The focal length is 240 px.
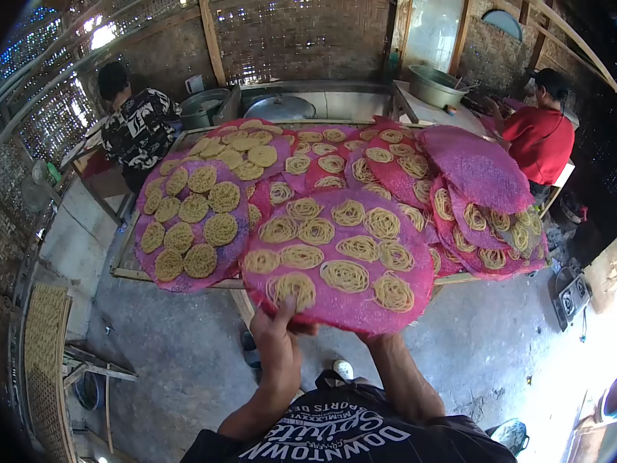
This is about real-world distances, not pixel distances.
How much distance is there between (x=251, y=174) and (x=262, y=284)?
30.1 centimetres

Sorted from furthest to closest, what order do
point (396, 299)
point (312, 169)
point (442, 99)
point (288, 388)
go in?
point (442, 99), point (312, 169), point (396, 299), point (288, 388)

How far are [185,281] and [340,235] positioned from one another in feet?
1.09

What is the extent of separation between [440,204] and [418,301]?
0.26 meters

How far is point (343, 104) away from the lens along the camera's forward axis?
152.1 cm

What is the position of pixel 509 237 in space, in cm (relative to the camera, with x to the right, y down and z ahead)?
(49.1, 1.8, 42.5)

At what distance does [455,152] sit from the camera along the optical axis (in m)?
0.51

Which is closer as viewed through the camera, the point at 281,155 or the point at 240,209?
the point at 240,209

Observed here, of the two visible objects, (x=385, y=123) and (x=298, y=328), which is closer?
(x=298, y=328)

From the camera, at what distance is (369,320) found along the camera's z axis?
0.30 metres

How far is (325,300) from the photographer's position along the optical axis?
1.063 ft

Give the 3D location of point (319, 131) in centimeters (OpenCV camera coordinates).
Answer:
(3.4, -32.2, 71.3)

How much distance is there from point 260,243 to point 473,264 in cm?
47.0

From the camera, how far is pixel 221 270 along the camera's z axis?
1.477 feet

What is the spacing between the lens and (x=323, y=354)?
1.22 meters

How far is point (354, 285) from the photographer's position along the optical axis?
35.1 centimetres

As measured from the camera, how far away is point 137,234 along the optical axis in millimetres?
503

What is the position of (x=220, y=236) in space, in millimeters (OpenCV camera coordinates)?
(-190, 11, 485)

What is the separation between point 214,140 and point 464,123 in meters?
1.26

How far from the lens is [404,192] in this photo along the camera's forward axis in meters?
0.51

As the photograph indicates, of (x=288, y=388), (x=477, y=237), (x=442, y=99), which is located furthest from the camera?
(x=442, y=99)

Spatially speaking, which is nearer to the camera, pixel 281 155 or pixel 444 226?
pixel 444 226

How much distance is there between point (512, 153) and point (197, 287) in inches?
68.42
